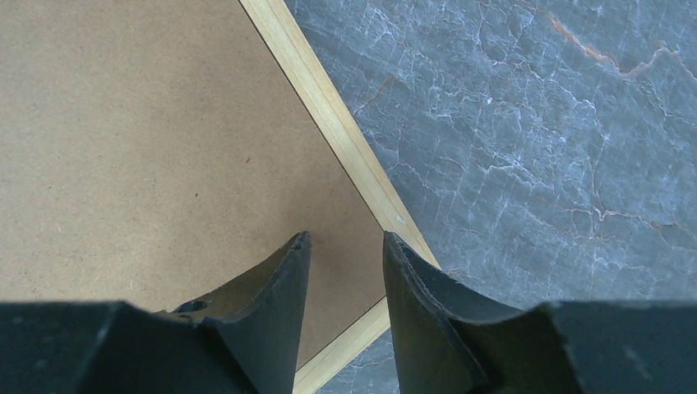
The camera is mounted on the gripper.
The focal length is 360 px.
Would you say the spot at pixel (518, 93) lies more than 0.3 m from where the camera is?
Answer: no
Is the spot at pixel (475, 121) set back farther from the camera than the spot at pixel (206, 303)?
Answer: yes
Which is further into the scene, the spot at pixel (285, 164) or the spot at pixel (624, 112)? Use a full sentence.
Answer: Out of the spot at pixel (285, 164) and the spot at pixel (624, 112), the one further from the camera is the spot at pixel (624, 112).
